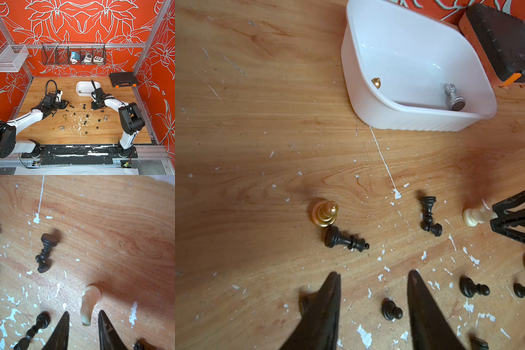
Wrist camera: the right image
The gap between the jaw tips and the small black pawn at (390, 309) is about 12.7 cm.
